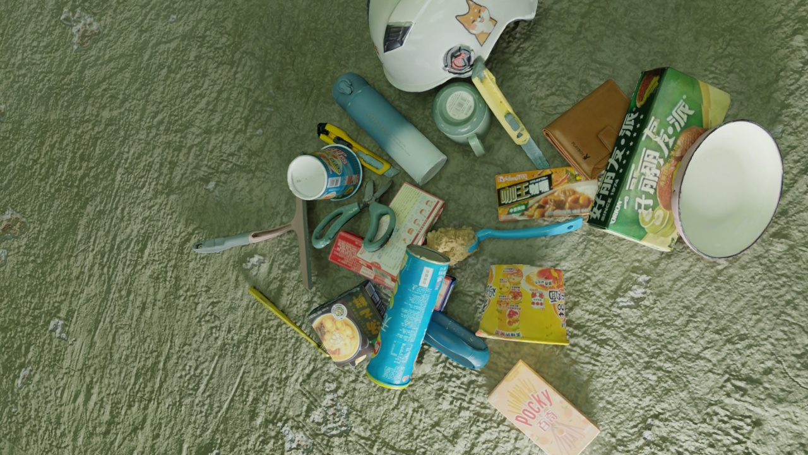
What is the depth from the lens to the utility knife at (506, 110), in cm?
86.8
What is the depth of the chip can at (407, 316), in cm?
87.6
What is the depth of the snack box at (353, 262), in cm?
95.2
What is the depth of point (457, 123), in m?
0.85
